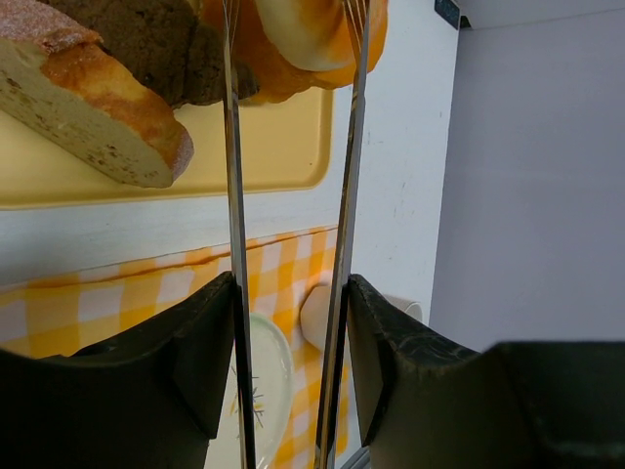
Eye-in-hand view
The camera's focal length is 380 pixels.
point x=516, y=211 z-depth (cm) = 67.9
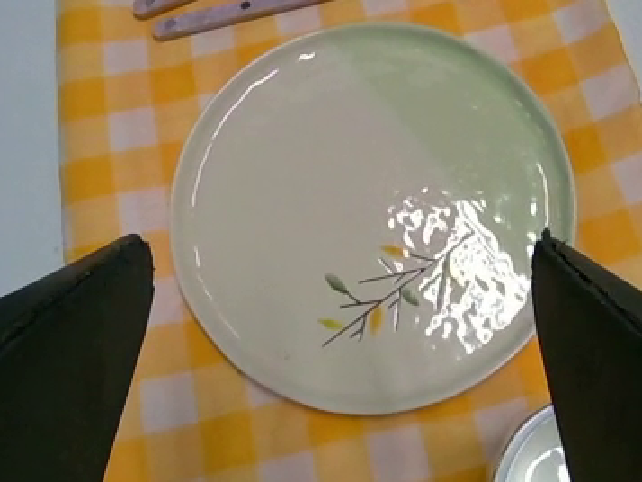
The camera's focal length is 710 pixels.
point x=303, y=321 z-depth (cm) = 36.0
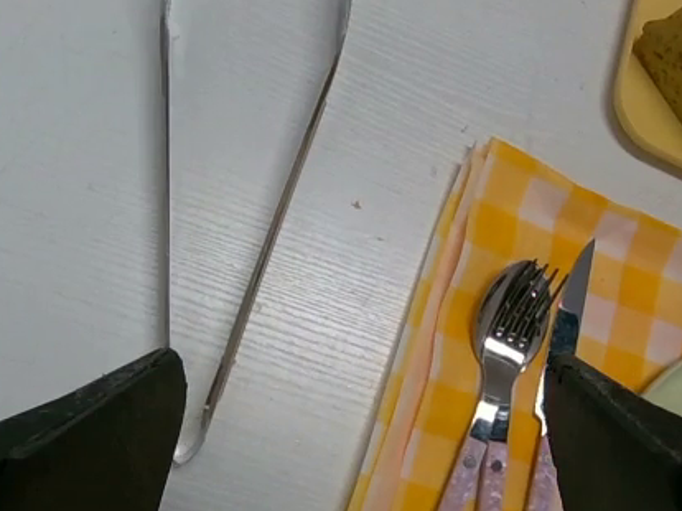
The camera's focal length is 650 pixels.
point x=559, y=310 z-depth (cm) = 35.8
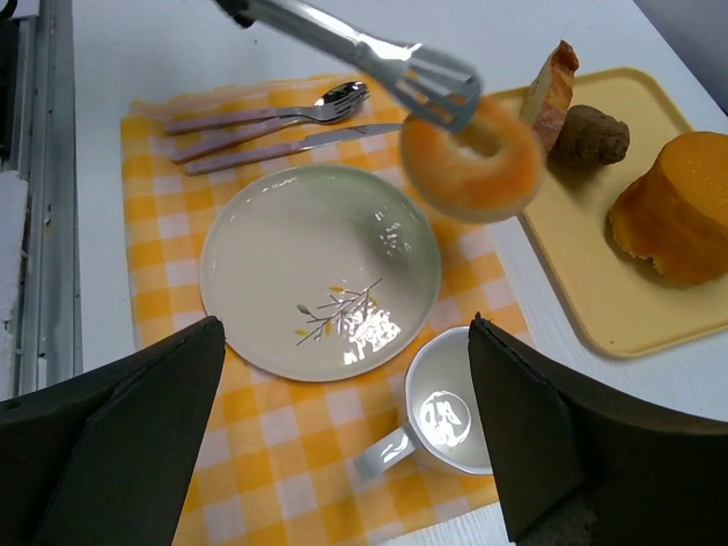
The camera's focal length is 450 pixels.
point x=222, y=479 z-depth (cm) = 32.5
